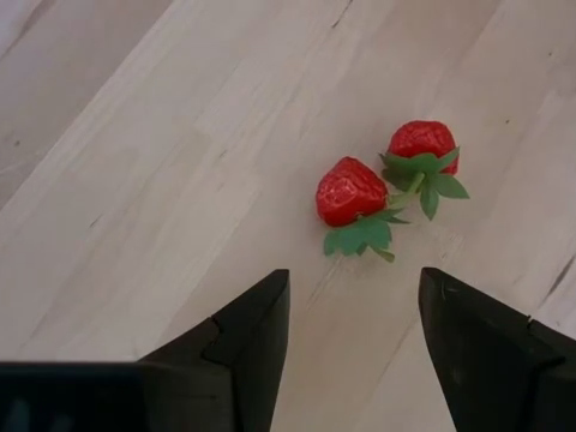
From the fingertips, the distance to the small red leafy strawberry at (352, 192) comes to 5.9cm.
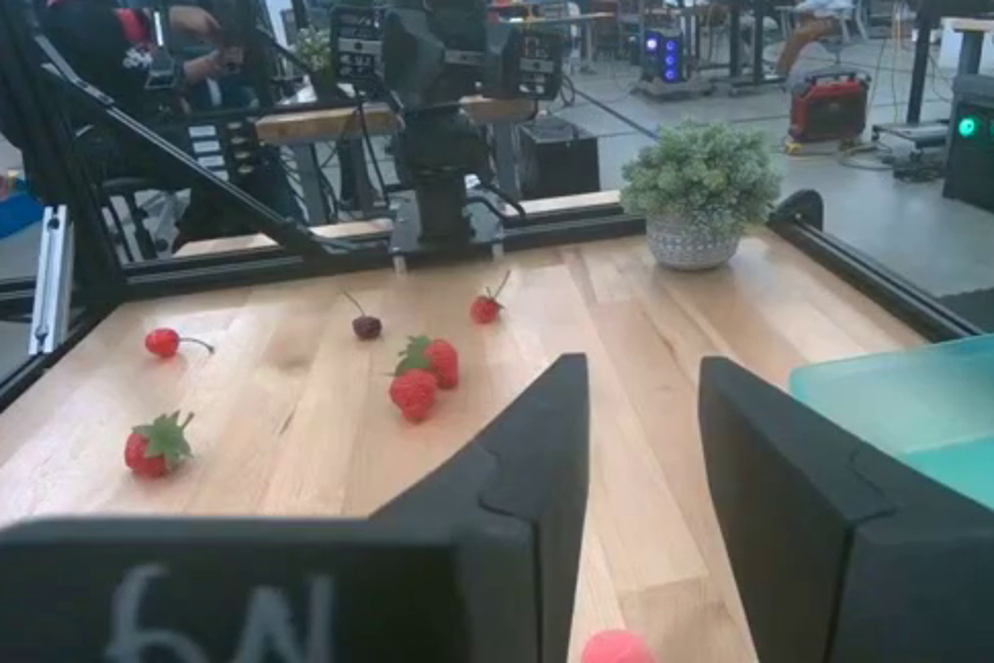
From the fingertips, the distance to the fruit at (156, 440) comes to 41.5cm.
